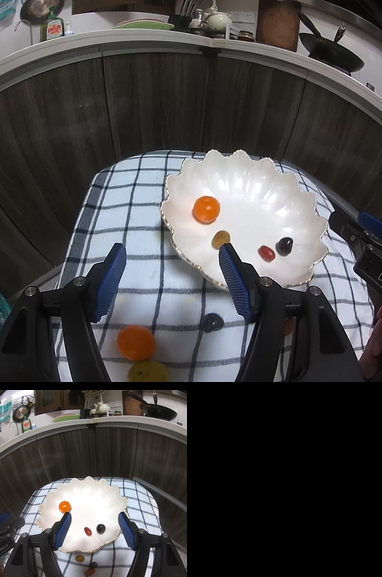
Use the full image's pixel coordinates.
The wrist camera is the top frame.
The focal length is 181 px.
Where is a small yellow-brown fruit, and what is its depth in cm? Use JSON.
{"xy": [220, 238], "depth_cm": 25.6}
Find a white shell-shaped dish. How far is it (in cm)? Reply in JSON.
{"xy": [248, 188], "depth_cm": 34.9}
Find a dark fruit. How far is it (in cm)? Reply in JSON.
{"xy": [284, 246], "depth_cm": 24.4}
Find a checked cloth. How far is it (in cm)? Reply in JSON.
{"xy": [130, 206], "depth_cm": 32.7}
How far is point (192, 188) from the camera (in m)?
0.324
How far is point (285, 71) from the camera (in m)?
0.380
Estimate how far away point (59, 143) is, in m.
0.390
